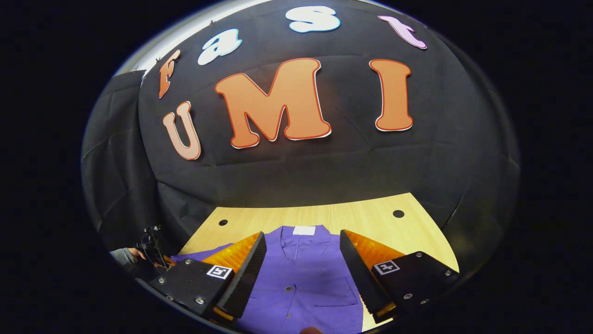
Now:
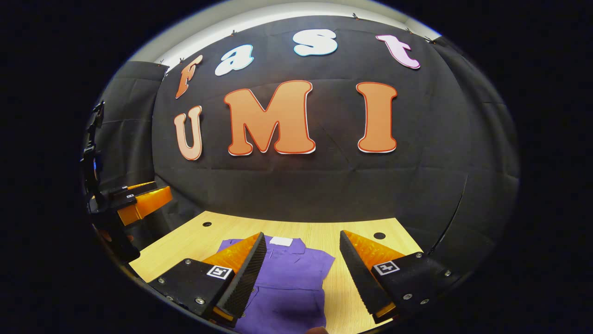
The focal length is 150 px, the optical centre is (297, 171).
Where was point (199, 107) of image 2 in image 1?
[187, 103]
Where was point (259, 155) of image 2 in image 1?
[267, 145]
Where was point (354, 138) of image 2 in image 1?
[371, 116]
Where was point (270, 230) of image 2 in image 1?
[289, 219]
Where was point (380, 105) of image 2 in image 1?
[395, 82]
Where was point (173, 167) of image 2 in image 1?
[174, 170]
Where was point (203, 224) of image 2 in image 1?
[219, 223]
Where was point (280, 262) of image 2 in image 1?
[308, 254]
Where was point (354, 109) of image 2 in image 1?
[370, 87]
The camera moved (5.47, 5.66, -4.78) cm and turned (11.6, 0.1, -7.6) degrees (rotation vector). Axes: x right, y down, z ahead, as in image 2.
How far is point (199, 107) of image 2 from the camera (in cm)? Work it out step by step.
In image 1: (187, 103)
Lens distortion: too large to triangulate
Depth by eye ≈ 53.1 cm
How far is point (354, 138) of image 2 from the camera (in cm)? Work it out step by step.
In image 1: (371, 116)
Lens distortion: too large to triangulate
Depth by eye ≈ 48.7 cm
